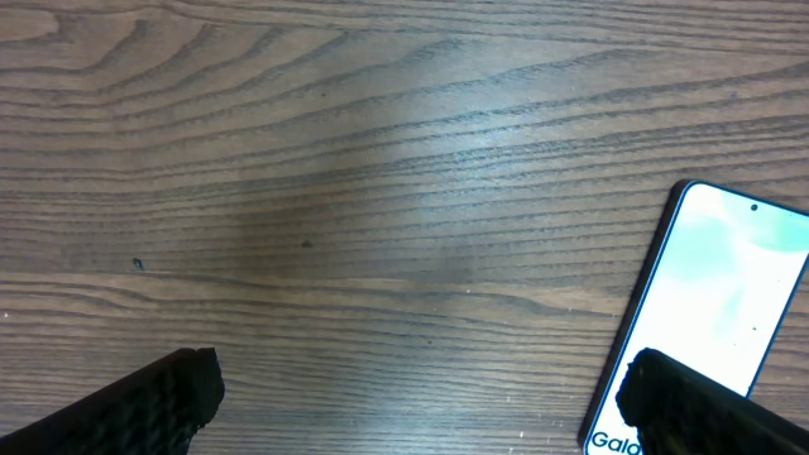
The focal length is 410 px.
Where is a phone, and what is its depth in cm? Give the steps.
Pixel: (723, 269)
Edges: (628, 307), (764, 359)
Span in pixels = sqrt((764 - 628)^2 + (359 - 307)^2) = 146 px
True span ≈ 7.6 cm
Depth = focal length * true span / span in pixels = 410 * 7.6 / 146 = 21.3 cm
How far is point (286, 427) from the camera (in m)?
0.218
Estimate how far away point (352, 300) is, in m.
0.209
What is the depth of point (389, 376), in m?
0.215
